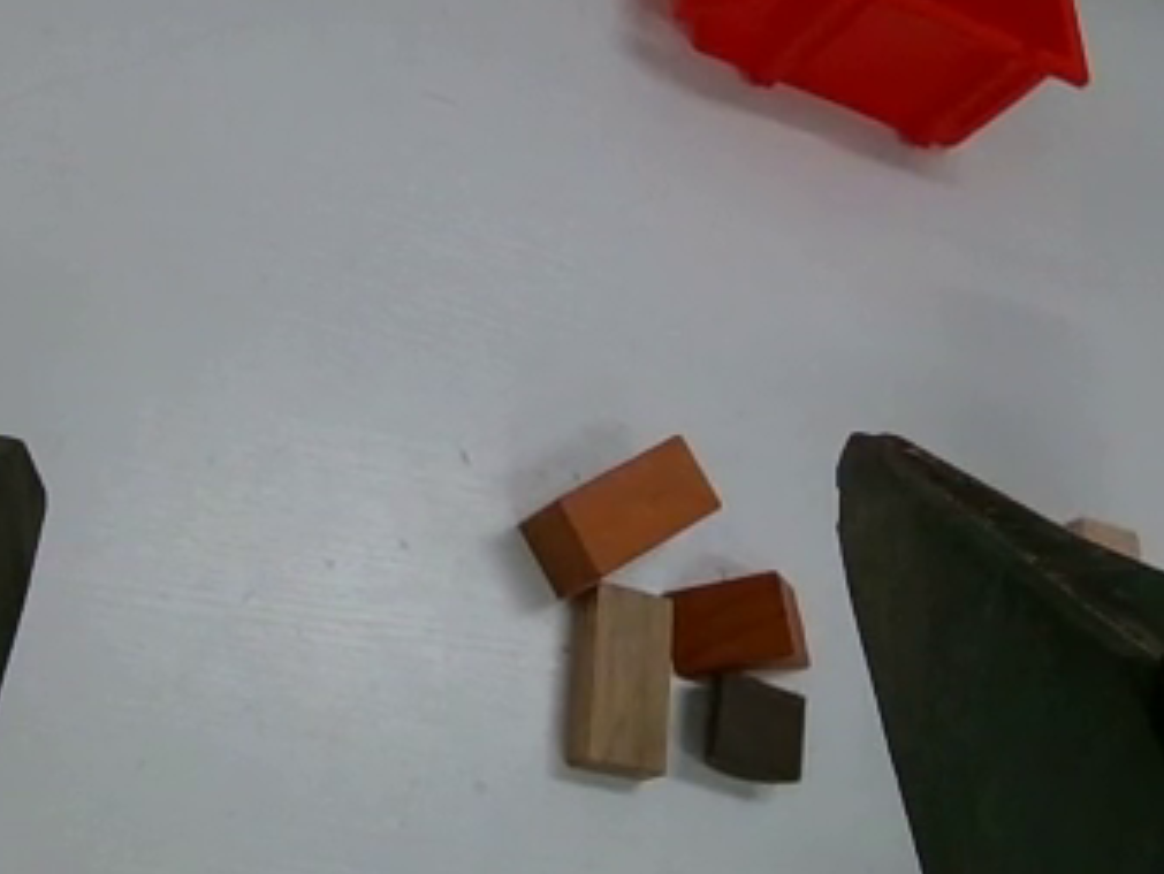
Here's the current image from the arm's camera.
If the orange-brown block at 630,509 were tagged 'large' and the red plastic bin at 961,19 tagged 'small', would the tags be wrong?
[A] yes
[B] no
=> [A]
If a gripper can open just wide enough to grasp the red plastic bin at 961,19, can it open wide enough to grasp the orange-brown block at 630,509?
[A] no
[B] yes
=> [B]
